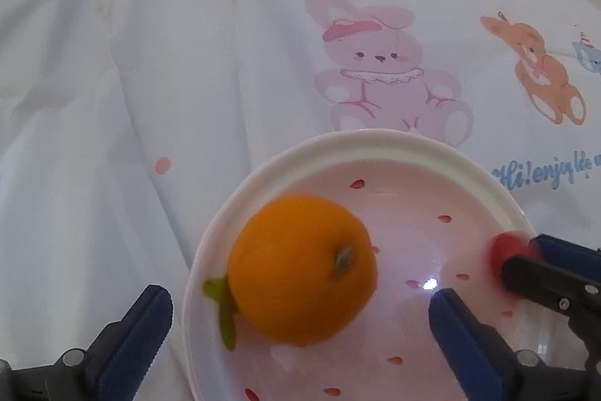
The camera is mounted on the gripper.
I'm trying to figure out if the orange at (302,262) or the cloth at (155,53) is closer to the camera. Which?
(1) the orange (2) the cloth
(1)
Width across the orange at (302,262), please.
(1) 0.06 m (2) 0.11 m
(1)
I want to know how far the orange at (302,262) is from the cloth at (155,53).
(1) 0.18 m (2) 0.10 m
(1)
